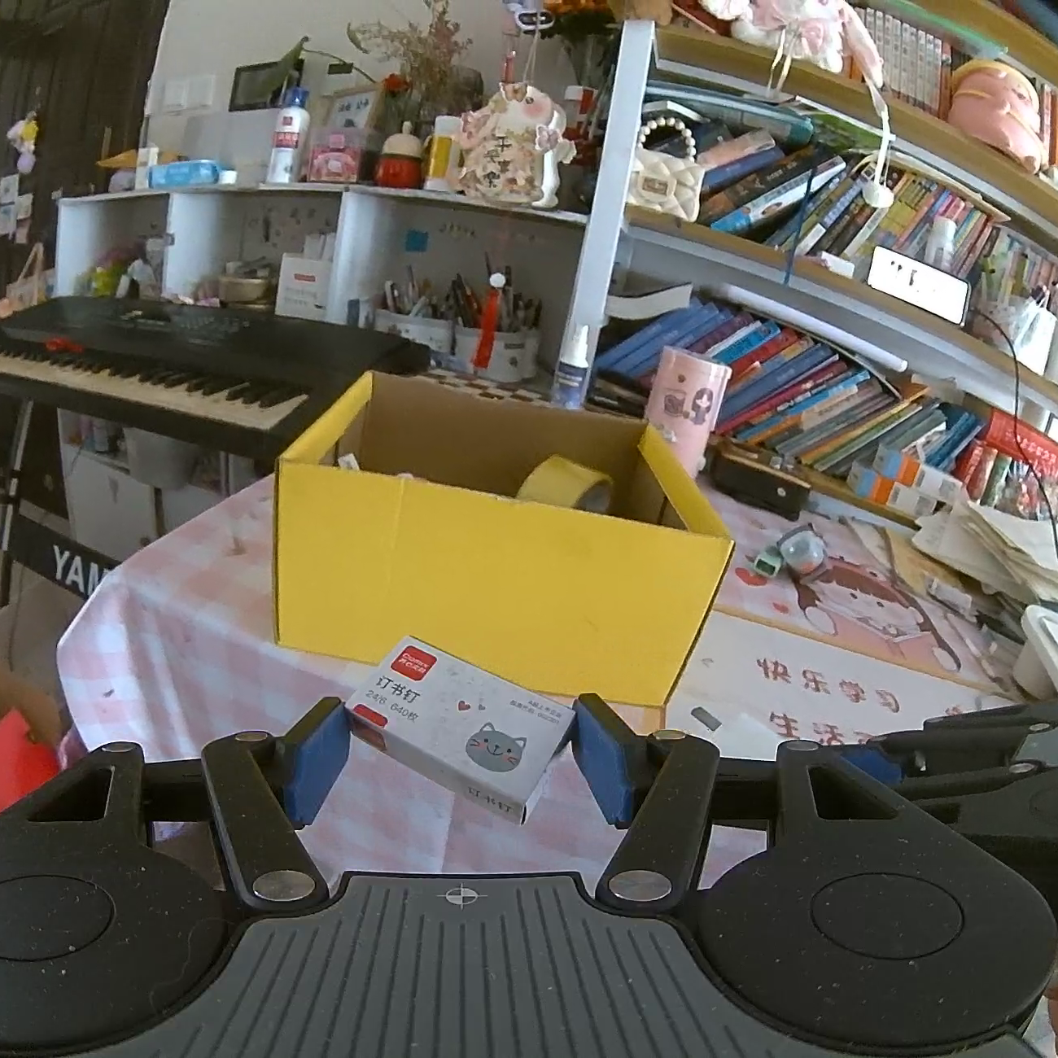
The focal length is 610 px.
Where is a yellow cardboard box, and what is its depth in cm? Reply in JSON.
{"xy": [558, 601], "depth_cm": 32.1}
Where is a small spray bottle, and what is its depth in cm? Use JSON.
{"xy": [572, 369], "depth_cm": 67.8}
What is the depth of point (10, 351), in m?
0.820
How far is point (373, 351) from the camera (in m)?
0.827
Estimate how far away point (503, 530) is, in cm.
30.2
